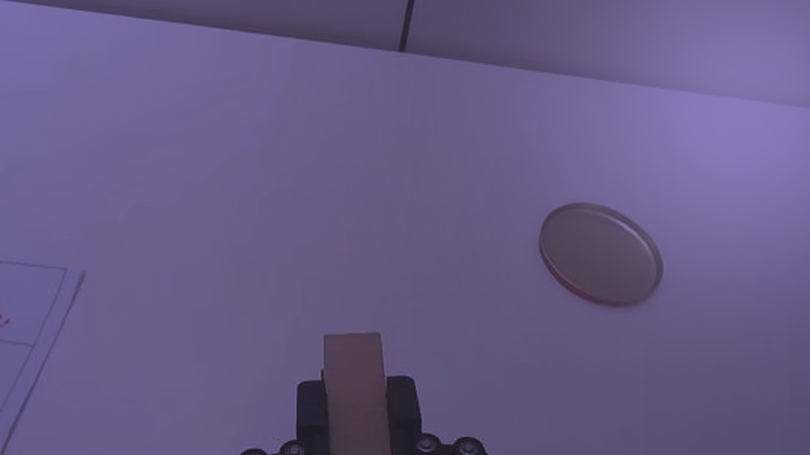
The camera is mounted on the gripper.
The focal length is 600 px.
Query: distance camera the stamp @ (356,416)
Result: About 158mm.
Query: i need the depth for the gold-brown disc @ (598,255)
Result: About 297mm.
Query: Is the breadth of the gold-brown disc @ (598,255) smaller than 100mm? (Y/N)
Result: Y.
